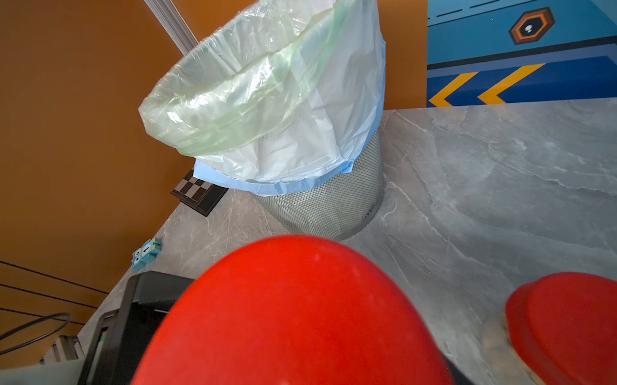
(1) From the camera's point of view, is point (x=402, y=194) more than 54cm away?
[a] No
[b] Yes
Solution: a
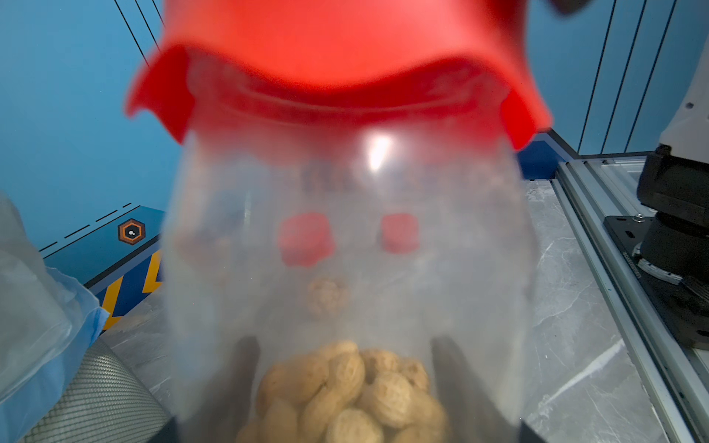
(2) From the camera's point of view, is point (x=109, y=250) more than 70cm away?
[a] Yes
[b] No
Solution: b
